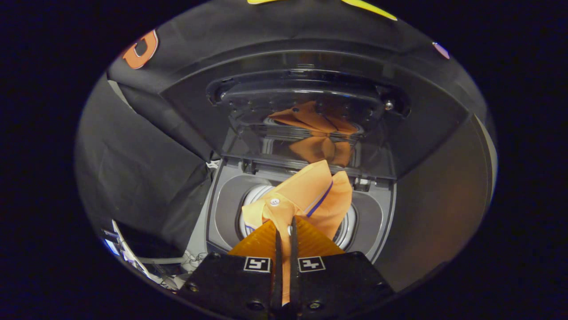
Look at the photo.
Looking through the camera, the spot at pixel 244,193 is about 0.32 m away.
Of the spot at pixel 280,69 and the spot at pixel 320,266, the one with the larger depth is the spot at pixel 280,69.
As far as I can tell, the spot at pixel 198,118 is 0.17 m from the camera.
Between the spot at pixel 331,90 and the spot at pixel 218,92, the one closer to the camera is the spot at pixel 331,90.
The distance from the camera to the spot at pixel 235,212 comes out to 0.30 m.
